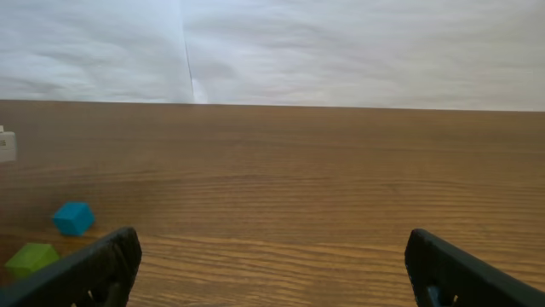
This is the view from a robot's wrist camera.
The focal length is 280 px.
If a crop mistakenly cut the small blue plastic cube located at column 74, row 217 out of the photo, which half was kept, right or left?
right
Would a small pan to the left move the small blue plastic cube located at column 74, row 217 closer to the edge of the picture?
no
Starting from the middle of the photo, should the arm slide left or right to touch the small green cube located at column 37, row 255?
left
